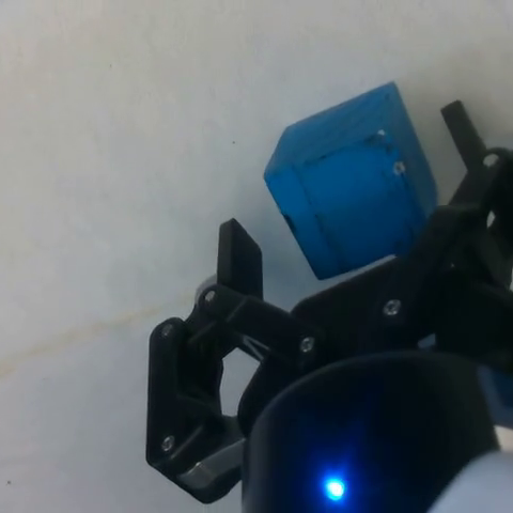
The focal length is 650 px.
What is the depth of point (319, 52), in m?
0.255
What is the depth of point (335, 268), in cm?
24.9
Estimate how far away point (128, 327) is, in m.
0.361
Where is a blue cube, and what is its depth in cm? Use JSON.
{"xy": [347, 176], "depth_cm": 22.6}
